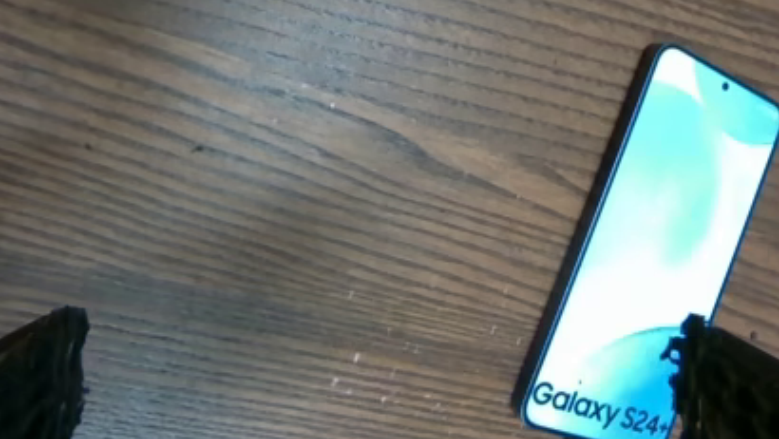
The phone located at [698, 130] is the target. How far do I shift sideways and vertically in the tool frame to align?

124 millimetres to the right / 34 millimetres down

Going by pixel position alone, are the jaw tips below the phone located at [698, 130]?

yes

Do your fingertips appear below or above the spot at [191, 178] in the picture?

below

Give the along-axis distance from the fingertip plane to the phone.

around 151 millimetres

